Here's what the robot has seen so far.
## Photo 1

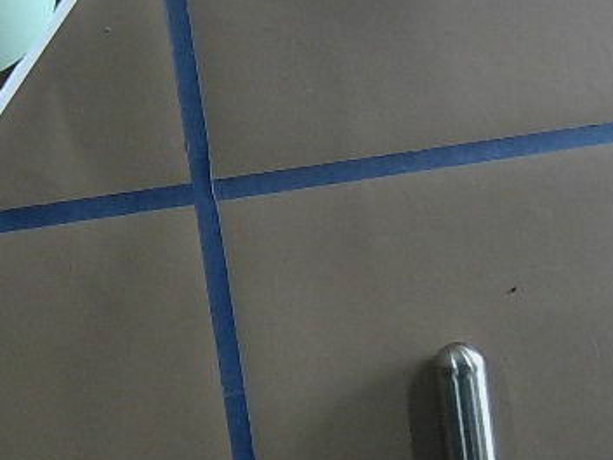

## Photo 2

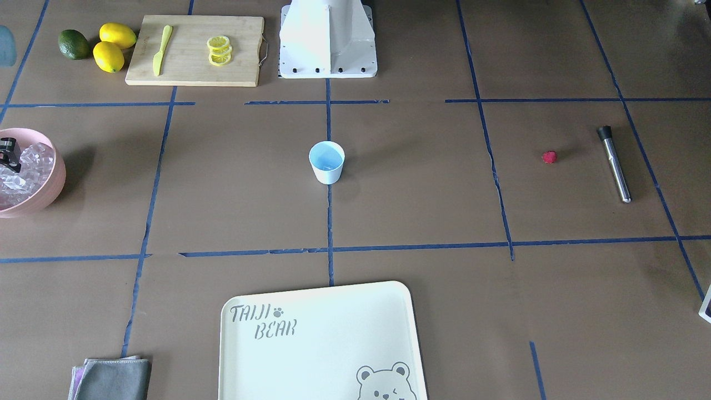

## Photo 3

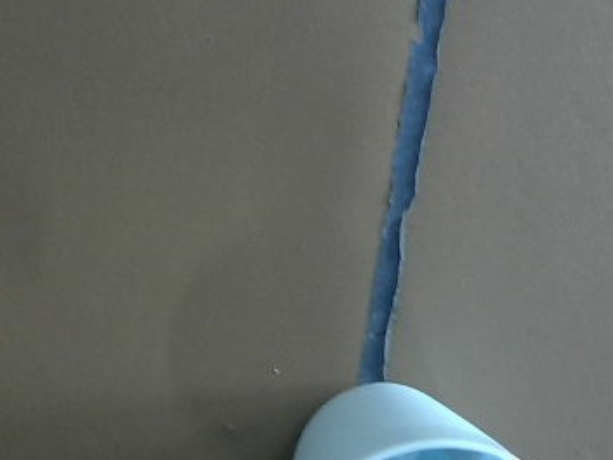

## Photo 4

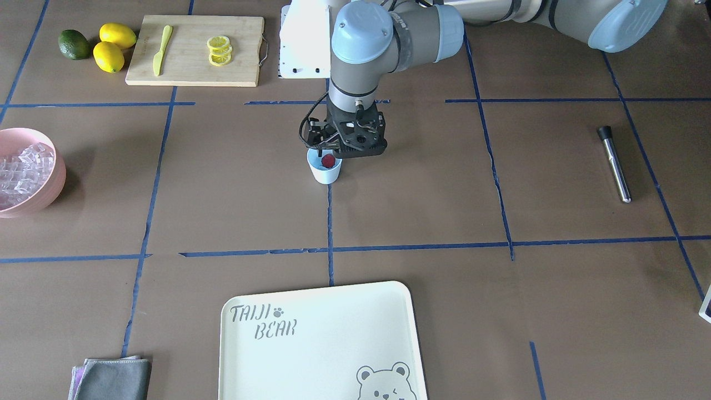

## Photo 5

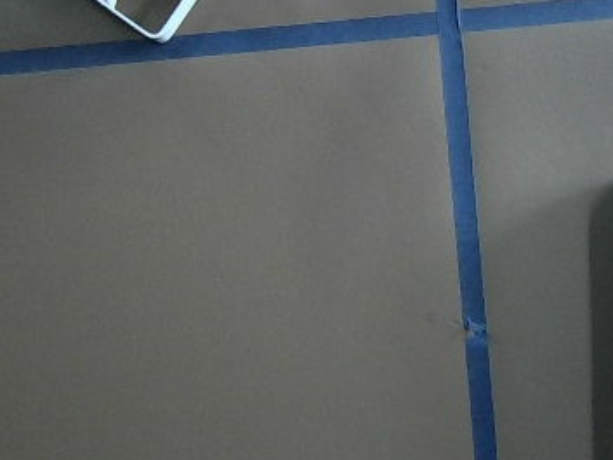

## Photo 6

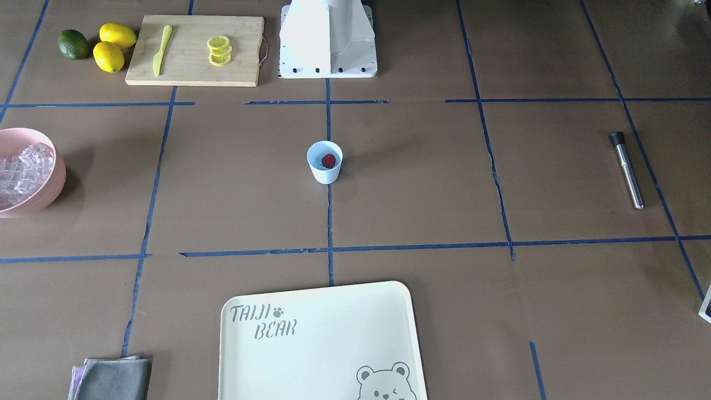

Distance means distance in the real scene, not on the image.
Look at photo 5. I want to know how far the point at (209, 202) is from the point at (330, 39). The segment joining the point at (209, 202) and the point at (330, 39) has a length of 3.4 inches.
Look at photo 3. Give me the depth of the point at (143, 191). Seen from the camera, the point at (143, 191) lies at a depth of 10.1 inches.
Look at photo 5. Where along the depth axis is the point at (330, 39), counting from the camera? The z-distance from the camera to the point at (330, 39) is 13.4 inches.
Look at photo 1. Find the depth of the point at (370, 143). Seen from the camera, the point at (370, 143) lies at a depth of 14.5 inches.
